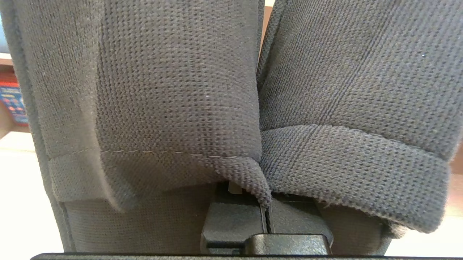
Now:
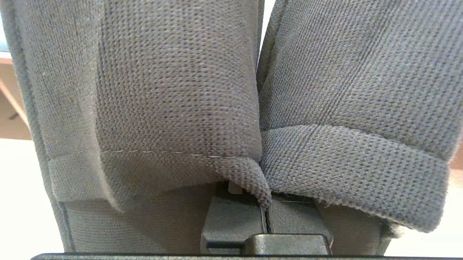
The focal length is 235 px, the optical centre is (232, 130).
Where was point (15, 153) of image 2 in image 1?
out of view
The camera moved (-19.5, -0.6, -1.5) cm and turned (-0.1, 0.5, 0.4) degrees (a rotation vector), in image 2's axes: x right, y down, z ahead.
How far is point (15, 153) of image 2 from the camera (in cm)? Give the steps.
In image 1: out of view, so can't triangulate
Estimated depth ≈ 83.3 cm
